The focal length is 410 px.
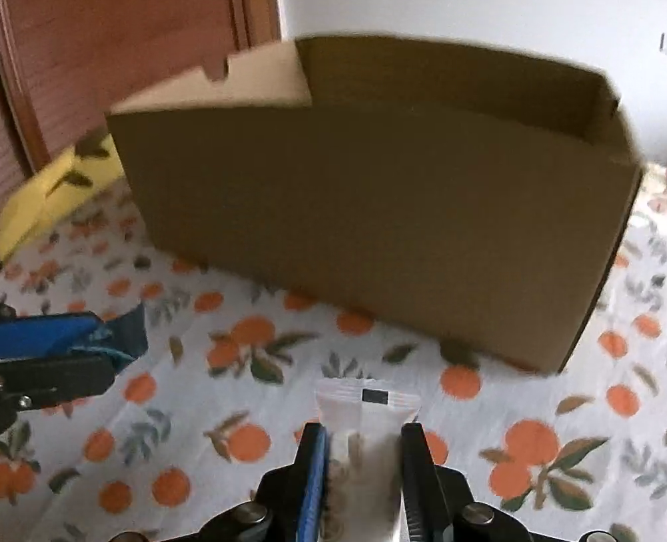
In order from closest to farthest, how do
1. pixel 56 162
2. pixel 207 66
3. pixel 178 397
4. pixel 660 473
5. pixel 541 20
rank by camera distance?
pixel 660 473 → pixel 178 397 → pixel 56 162 → pixel 207 66 → pixel 541 20

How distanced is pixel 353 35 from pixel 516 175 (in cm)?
29.7

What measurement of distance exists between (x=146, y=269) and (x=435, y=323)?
0.717ft

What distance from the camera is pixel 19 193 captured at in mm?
552

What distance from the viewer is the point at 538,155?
0.13 metres

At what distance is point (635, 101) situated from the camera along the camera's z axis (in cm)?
136.7

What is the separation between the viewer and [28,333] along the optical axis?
13.6 cm

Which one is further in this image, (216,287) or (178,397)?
(216,287)

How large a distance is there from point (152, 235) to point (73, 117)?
0.64 meters

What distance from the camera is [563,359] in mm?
177

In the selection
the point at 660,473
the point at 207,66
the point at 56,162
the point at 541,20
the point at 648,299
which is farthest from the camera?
the point at 541,20

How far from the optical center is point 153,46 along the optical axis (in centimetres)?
82.2

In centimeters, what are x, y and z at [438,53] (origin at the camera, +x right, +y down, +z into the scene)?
(8.9, -20.0, 32.6)

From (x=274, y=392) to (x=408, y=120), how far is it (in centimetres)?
14.2

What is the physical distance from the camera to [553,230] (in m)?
0.14

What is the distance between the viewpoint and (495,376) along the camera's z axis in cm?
19.3

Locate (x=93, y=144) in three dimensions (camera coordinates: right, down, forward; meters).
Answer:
(-0.429, -0.241, 0.624)

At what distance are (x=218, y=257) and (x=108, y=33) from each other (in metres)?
0.80

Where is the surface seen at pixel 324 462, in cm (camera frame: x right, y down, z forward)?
(-0.3, 5.4, 10.7)

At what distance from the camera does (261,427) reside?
18.4cm

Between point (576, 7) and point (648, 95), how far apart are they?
0.50 metres

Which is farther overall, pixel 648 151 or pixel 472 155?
pixel 648 151

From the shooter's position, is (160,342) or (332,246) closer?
(332,246)
